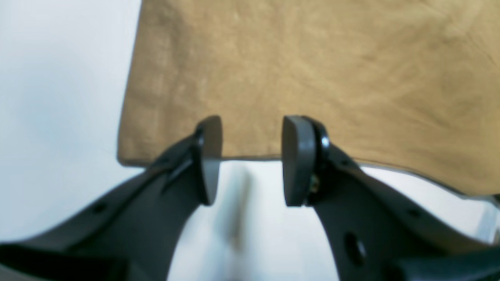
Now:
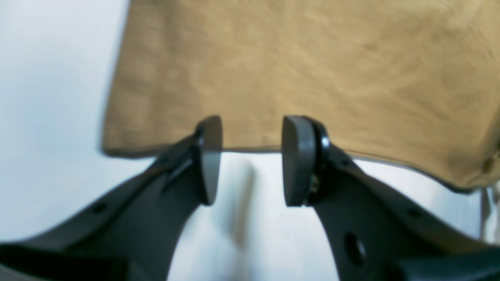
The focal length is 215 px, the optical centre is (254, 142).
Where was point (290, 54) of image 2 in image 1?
[292, 67]
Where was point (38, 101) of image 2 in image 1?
[60, 117]
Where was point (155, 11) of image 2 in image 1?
[165, 31]
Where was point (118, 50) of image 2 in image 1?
[131, 69]
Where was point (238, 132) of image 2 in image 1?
[244, 142]
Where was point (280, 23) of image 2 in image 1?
[282, 38]
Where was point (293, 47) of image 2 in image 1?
[294, 60]
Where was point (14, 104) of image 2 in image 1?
[38, 120]
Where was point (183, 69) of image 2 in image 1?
[191, 84]
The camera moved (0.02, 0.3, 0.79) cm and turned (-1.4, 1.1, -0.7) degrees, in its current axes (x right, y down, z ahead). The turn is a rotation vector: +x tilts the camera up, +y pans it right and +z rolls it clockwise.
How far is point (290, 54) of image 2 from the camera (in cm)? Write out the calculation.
In image 1: (292, 67)
Lens distortion: small
With the camera's turn undone = (292, 67) rotated by (1.4, -1.1, 0.7) degrees = (289, 62)
Disparity in y = 62 − 54 = 8 px, too small to triangulate
Estimated depth ≈ 16.3 cm
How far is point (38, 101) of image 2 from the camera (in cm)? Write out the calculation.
In image 1: (60, 117)
Lens distortion: small
With the camera's turn undone = (60, 117) rotated by (1.4, -1.1, 0.7) degrees = (52, 109)
Disparity in x = 52 − 38 = 14 px
Pixels from centre = 52 − 254 = -202 px
Depth = (focal length × move right − pixels from centre × move ahead) / disparity = (215 × 0.02 − (-202) × 0.79) / 14 = (4.3 − (-159.58)) / 14 = 163.88 / 14 = 11.7 cm
